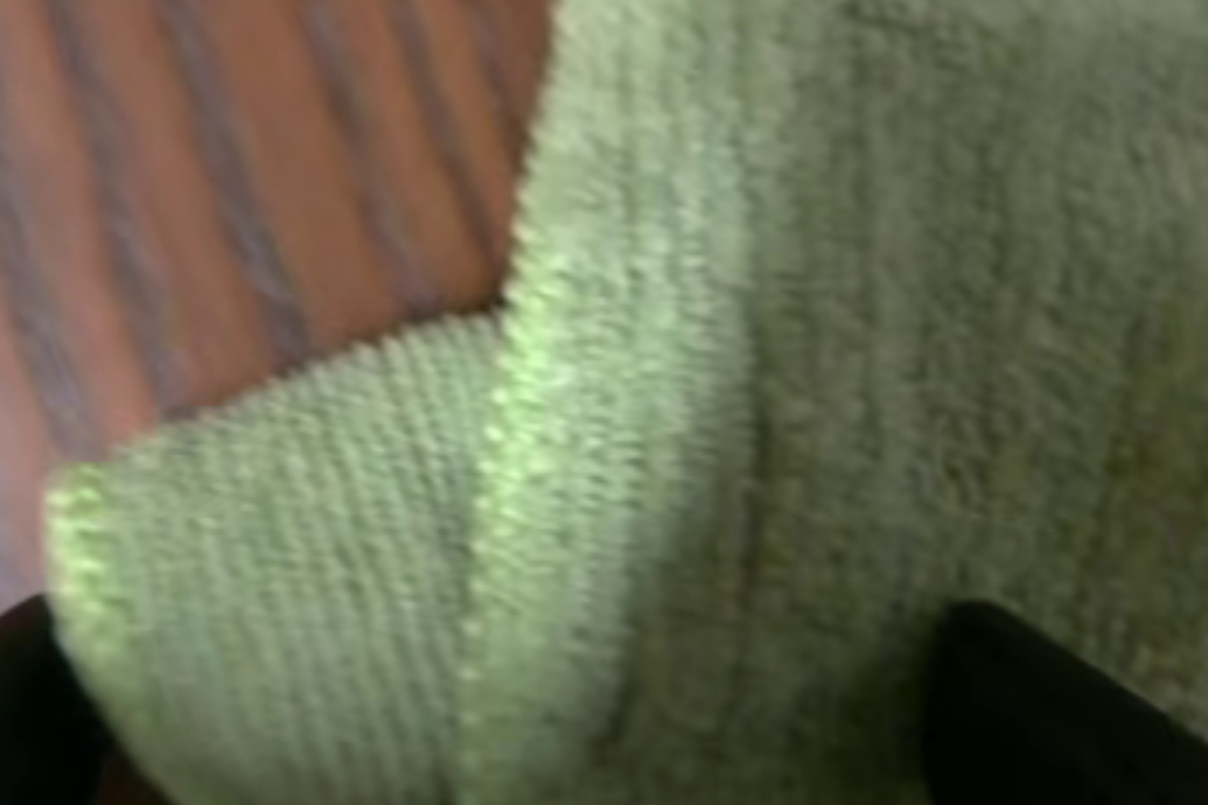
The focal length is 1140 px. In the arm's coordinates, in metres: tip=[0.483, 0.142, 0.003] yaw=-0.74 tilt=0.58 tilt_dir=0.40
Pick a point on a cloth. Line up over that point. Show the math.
Cloth: at (1066, 285)
Where the gripper would land: (491, 656)
Gap right in the picture ≈ 0.048 m
Gap up in the picture ≈ 0.032 m
Picture right, in the arm's axes = (cos(yaw), sin(yaw)) = (cos(-0.74), sin(-0.74)) = (0.738, -0.674)
Picture up, in the arm's axes = (-sin(yaw), cos(yaw)) = (0.674, 0.738)
Move = gap right · picture right + gap up · picture up = 0.048 · (0.738, -0.674) + 0.032 · (0.674, 0.738) = (0.057, -0.009) m
Goal = tip + move = (0.483, 0.142) + (0.057, -0.009) = (0.540, 0.133) m
Length of the move = √(0.057² + (-0.009)²) = 0.058 m
Lined up to begin with (within 0.02 m)? 0.058 ≥ 0.02, so no
